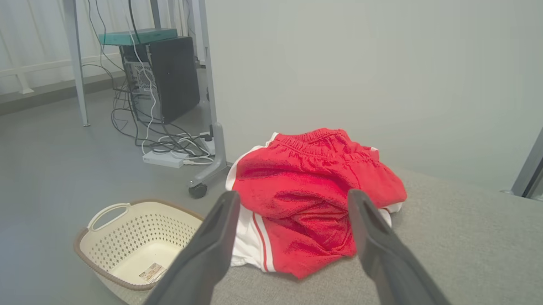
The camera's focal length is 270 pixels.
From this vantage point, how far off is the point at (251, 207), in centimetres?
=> Close to 30.8 cm.
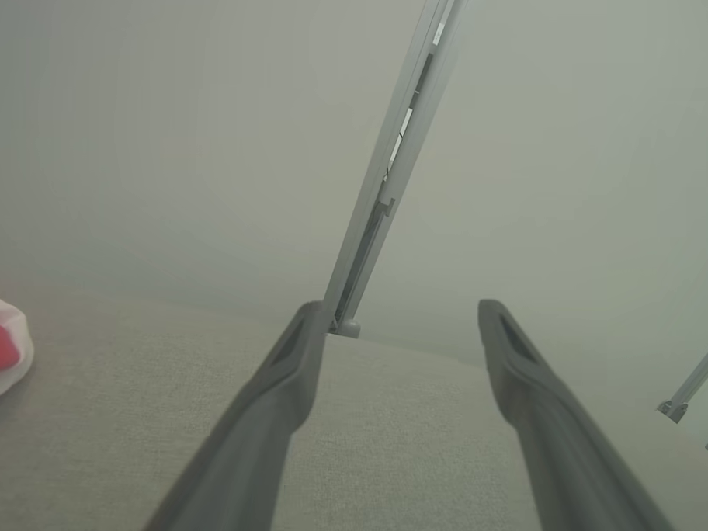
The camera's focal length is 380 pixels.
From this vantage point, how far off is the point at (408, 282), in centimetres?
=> Close to 75.8 cm.
